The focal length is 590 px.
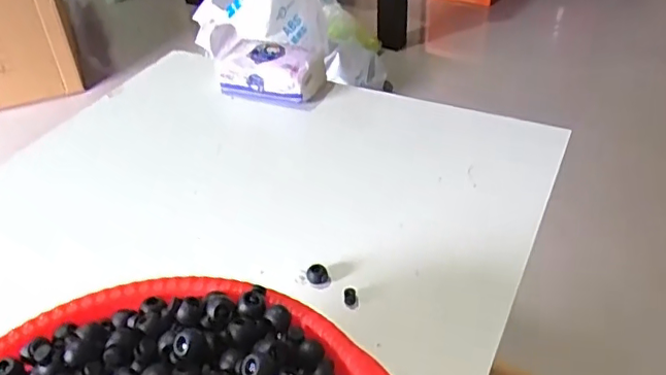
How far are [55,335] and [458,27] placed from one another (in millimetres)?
1962

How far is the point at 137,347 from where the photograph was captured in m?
0.301

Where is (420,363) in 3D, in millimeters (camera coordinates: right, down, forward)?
(58, 116, 390)

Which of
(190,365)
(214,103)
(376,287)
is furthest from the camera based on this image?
(214,103)

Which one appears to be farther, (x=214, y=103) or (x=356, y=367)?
(x=214, y=103)

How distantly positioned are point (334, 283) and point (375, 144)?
0.260 m

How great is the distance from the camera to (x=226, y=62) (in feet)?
2.179

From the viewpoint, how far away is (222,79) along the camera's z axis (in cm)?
67.4

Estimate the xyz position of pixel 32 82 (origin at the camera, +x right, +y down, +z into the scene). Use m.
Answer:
(-0.839, -0.292, 1.642)

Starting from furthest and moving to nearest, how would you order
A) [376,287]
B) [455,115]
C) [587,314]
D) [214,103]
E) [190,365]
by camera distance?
[587,314]
[214,103]
[455,115]
[376,287]
[190,365]

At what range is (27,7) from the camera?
1.516 metres

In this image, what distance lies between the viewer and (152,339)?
0.998 ft

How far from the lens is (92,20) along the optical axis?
2426 millimetres

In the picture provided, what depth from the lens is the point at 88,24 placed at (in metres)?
2.469

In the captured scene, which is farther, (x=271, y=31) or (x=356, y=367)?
(x=271, y=31)

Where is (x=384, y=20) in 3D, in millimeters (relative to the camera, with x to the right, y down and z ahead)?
(195, -641, 2251)

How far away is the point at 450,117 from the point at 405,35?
164.1 centimetres

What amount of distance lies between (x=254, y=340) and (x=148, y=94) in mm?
478

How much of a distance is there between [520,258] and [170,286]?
0.271 meters

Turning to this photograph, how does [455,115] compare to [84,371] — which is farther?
[455,115]

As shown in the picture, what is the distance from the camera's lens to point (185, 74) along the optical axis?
68.4cm

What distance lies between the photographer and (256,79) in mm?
653

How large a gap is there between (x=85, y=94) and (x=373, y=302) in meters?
1.450
